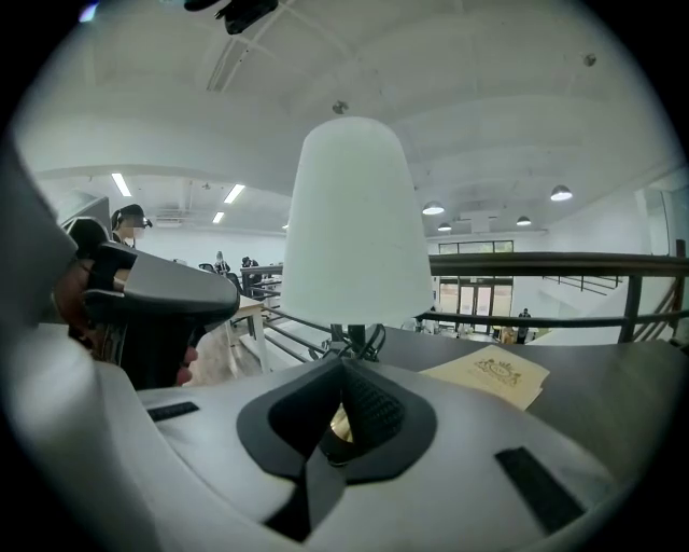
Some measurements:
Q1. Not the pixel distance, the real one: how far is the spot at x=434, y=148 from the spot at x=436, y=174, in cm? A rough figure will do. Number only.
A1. 88

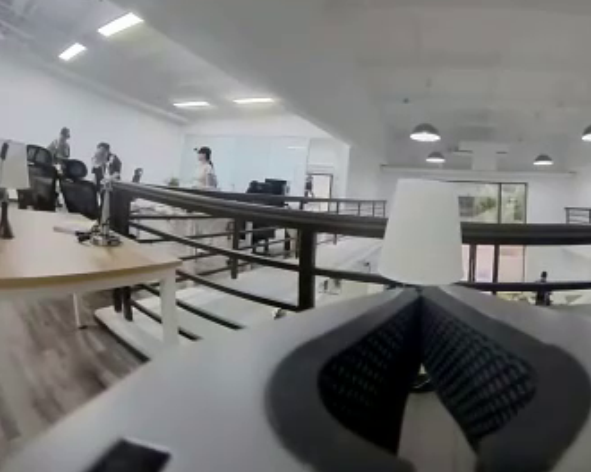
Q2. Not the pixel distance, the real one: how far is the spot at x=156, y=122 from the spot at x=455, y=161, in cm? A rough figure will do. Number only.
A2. 691

